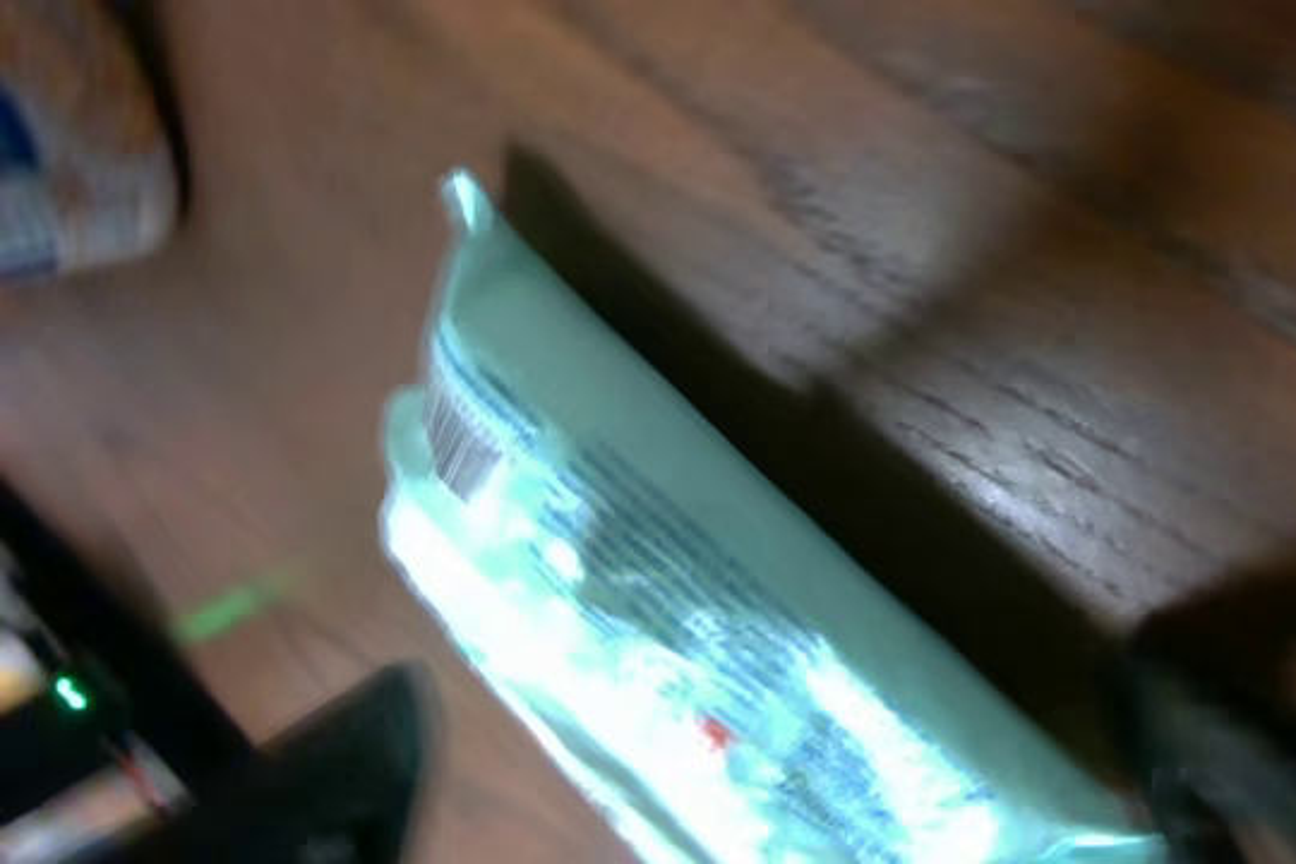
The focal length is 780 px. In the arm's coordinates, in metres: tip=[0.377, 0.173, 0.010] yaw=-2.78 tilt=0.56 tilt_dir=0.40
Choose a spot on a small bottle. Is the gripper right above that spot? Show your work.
Small bottle: pixel (87, 166)
Going straight down, the gripper lands at: (759, 714)
Offset right in the image ≈ -0.175 m
Offset up in the image ≈ 0.052 m
Image right, in the arm's axes = (cos(yaw), sin(yaw)) = (cos(-2.78), sin(-2.78)) = (-0.935, -0.354)
Image up, in the arm's axes = (-sin(yaw), cos(yaw)) = (0.354, -0.935)
Move = offset right × image right + offset up × image up = -0.175 × (-0.935, -0.354) + 0.052 × (0.354, -0.935) = (0.182, 0.013) m
New position = tip + move = (0.377, 0.173) + (0.182, 0.013) = (0.559, 0.186) m
Distance to move = √(0.182² + 0.013²) = 0.182 m
Lined up (within 0.02 m)? 0.182 ≥ 0.02, so no
